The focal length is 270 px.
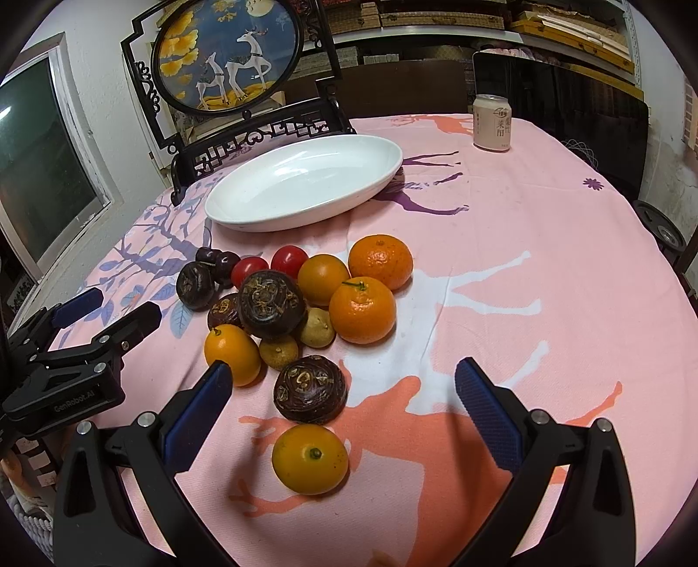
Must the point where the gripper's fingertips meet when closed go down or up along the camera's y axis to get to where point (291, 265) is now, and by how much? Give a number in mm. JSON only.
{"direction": "up", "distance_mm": 51}

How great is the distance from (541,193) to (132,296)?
0.510 metres

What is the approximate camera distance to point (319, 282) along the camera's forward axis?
0.176 metres

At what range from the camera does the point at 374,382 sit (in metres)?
0.146

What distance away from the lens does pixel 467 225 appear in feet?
0.737

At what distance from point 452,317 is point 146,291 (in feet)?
1.009

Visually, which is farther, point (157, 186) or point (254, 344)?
point (157, 186)

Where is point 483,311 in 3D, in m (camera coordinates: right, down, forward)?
(0.092, 0.018, 0.162)

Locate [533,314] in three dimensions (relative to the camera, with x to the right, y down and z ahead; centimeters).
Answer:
(12.7, 2.0, 14.9)

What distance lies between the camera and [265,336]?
146 millimetres

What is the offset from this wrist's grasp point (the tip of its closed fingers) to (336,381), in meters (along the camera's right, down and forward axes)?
(-0.006, 0.014, 0.006)

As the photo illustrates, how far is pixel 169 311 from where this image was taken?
0.222 meters

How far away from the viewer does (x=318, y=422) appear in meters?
0.131

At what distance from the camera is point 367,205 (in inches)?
10.87

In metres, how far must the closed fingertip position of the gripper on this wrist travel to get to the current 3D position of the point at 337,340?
0.041

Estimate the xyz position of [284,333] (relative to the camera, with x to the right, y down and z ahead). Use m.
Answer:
(-0.035, 0.028, 0.148)

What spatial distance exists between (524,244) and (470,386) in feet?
0.528

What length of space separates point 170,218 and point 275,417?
0.426 m

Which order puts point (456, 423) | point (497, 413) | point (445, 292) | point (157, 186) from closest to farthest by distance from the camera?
1. point (497, 413)
2. point (456, 423)
3. point (445, 292)
4. point (157, 186)

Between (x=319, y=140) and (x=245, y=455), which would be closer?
(x=245, y=455)

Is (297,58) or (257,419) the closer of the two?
(257,419)

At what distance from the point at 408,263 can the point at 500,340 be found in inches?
3.15

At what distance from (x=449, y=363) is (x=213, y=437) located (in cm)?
15.2

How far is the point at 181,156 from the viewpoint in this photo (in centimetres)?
44.6

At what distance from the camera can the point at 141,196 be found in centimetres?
103.4

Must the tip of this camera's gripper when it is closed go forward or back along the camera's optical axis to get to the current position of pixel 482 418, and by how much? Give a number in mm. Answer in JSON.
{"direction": "back", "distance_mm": 47}

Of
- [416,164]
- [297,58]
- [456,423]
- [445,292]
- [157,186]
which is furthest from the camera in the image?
[157,186]
